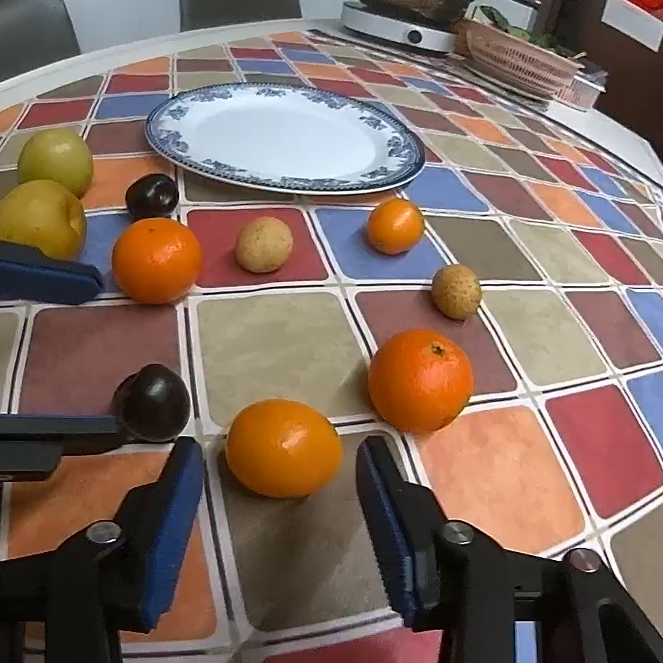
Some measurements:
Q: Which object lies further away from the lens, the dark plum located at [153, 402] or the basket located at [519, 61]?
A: The basket is farther.
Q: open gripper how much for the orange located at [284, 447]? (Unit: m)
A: It's about 0.037 metres across.
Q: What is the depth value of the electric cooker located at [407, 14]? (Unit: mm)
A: Close to 668 millimetres.
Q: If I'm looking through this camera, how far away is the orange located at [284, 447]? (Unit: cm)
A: Estimated at 12.9 centimetres.
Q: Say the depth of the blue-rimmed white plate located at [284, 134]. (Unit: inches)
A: Close to 13.0 inches.
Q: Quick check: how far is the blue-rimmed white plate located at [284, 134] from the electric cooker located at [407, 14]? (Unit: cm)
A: Somewhere around 60.3 centimetres.
